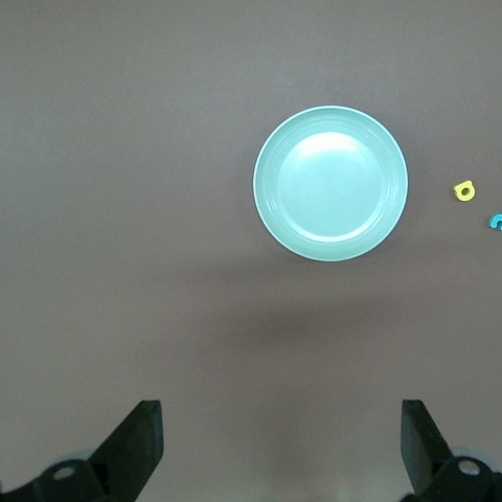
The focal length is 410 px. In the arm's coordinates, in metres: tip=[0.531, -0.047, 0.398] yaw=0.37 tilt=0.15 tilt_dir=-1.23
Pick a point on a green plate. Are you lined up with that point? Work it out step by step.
Green plate: at (329, 184)
Spot straight below the gripper: (302, 231)
Error right in the image ≈ 0.039 m
Error up in the image ≈ 0.062 m
Image right, in the arm's axes = (cos(yaw), sin(yaw)) = (cos(0.37), sin(0.37)) = (0.932, 0.362)
Image up, in the arm's axes = (-sin(yaw), cos(yaw)) = (-0.362, 0.932)
Move = error right × image right + error up × image up = 0.039 × (0.932, 0.362) + 0.062 × (-0.362, 0.932) = (0.014, 0.072) m
Goal = tip + move = (0.531, -0.047) + (0.014, 0.072) = (0.545, 0.025) m
Length of the move = √(0.014² + 0.072²) = 0.073 m
Lined up (within 0.02 m)? 0.073 ≥ 0.02, so no
